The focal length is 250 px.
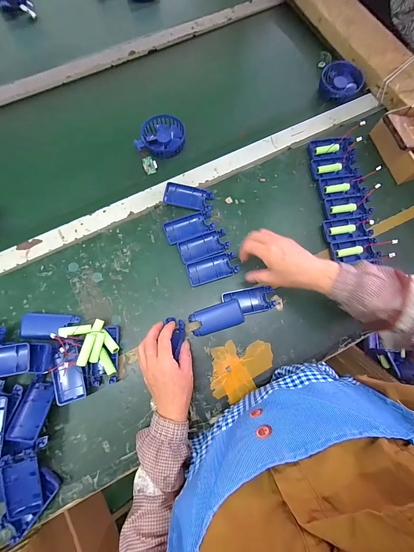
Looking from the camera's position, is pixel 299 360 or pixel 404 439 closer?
pixel 404 439

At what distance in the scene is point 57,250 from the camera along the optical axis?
0.477m

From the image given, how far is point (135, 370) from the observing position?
438 millimetres

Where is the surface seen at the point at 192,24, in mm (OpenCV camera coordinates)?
(-35, -623, 629)

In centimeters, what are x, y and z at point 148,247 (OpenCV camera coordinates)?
(-11.3, -5.5, 48.7)

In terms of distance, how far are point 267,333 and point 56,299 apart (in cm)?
39.0

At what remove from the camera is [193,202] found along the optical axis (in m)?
0.501

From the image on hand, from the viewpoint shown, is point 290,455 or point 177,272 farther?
point 177,272

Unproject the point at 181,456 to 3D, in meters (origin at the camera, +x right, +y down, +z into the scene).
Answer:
(-0.035, 0.250, 0.352)

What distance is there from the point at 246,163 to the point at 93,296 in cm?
40.2

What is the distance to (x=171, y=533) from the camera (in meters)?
0.243

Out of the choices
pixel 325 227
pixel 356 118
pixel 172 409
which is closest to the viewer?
pixel 172 409

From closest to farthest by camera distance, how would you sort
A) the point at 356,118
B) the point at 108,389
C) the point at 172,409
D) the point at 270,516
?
the point at 270,516 → the point at 172,409 → the point at 108,389 → the point at 356,118

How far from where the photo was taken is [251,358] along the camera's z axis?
0.448 metres

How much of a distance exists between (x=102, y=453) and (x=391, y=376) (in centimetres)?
62.9

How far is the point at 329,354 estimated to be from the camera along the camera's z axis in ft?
1.489

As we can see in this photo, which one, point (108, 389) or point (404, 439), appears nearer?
point (404, 439)

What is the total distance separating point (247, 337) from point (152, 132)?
456 millimetres

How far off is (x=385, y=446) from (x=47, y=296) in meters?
0.517

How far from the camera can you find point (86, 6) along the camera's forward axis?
71.4cm

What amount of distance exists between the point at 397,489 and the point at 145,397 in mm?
349

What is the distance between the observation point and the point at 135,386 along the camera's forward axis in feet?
1.417

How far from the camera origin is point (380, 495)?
18.3cm
